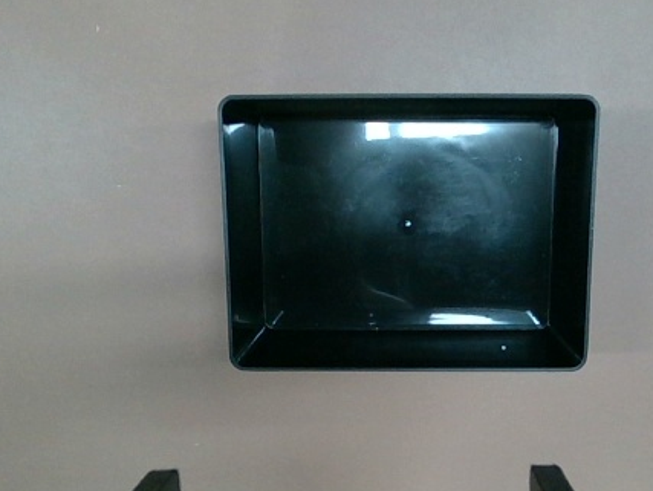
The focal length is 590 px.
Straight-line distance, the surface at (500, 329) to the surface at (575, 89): 10.0 in.
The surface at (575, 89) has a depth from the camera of 22.0 in.
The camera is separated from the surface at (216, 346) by 25.5 in.
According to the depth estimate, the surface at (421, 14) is 22.5 in from the camera.
